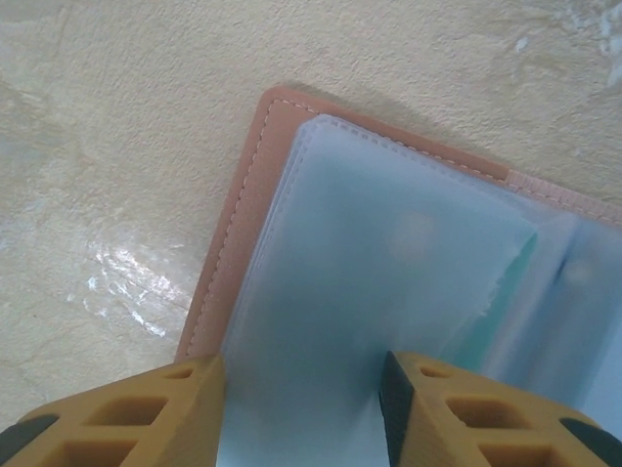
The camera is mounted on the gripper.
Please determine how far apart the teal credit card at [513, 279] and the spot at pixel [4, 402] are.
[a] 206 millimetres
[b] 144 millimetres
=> b
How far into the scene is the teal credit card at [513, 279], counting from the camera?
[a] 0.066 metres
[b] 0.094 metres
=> b
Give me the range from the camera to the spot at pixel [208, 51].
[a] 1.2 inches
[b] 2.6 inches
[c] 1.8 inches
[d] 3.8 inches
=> d
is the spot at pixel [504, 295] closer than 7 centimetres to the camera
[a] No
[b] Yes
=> a
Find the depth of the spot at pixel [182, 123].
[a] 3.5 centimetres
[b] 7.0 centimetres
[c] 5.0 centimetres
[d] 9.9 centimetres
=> d
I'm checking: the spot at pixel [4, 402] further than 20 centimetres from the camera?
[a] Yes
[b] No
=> b
